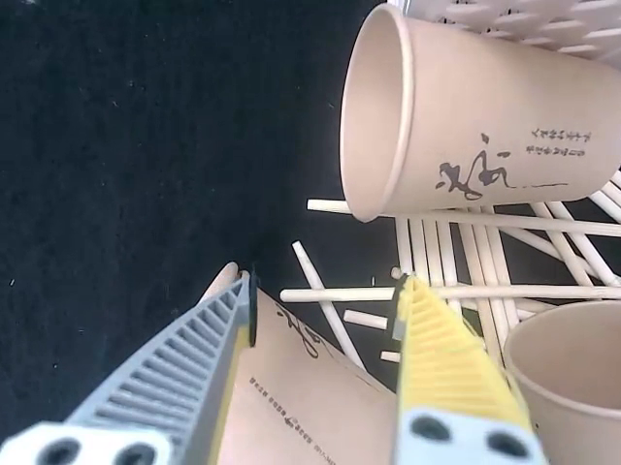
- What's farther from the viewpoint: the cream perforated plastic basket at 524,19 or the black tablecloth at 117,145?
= black tablecloth
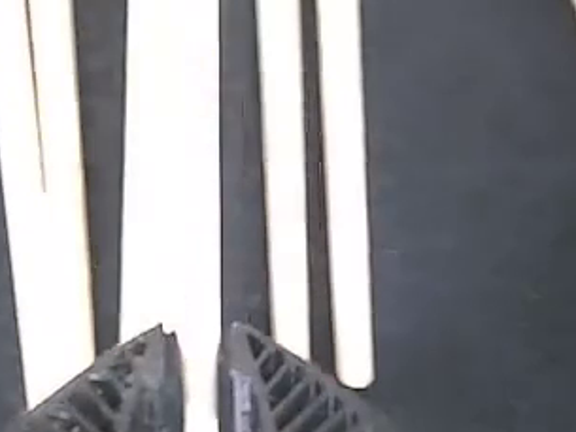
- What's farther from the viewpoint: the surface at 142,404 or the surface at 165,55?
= surface at 165,55
